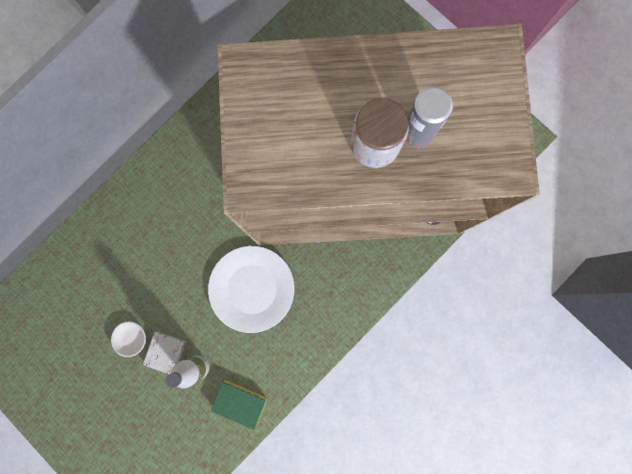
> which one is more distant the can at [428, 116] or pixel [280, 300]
Pixel [280, 300]
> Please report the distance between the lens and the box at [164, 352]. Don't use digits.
One hundred thirty-six centimetres
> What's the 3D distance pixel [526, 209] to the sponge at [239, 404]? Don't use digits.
One hundred fifty centimetres
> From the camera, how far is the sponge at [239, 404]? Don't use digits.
One hundred thirty-three centimetres
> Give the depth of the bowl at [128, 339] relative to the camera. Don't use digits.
One hundred thirty-nine centimetres
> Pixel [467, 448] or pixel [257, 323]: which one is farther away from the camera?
Pixel [467, 448]
